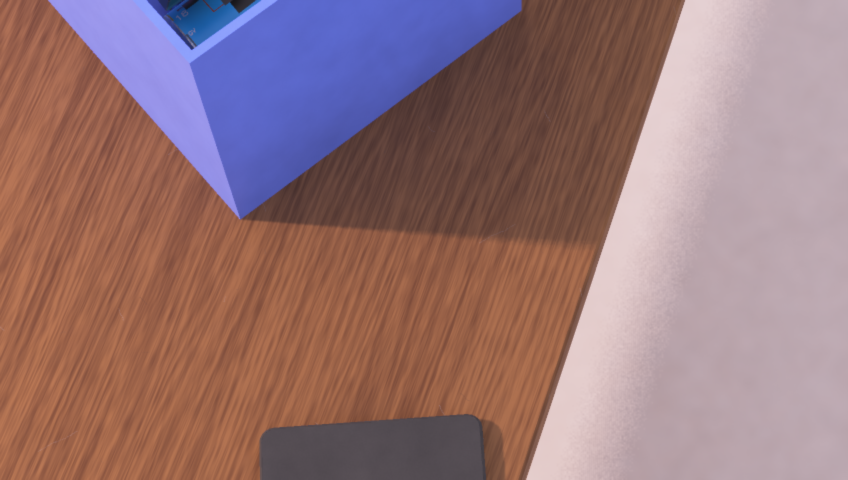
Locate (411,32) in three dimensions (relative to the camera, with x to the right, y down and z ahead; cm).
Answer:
(-0.9, -14.3, 137.3)

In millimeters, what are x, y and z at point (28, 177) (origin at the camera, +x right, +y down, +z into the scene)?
(-283, -45, 1430)

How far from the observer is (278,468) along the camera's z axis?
4.326 ft

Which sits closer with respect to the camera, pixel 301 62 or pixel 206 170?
pixel 301 62

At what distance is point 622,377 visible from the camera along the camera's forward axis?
2252mm

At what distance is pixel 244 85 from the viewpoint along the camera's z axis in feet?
4.172

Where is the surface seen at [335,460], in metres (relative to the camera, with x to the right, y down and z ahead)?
(-0.058, 0.146, 1.319)

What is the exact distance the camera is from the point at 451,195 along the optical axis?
1.405 m

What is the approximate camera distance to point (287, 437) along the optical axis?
132.7 centimetres

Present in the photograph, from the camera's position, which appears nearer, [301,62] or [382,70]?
[301,62]

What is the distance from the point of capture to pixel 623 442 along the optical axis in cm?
221.9

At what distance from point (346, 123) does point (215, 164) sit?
0.109m

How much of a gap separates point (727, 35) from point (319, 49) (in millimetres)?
1215

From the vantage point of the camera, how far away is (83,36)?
1464mm

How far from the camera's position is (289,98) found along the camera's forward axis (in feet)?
4.346

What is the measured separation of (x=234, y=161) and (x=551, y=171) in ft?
0.749

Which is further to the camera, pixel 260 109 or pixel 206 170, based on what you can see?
pixel 206 170

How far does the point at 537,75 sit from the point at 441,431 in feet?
0.924

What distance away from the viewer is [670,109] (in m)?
2.391

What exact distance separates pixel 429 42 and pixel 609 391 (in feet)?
3.021

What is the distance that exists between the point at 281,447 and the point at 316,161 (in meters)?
0.216
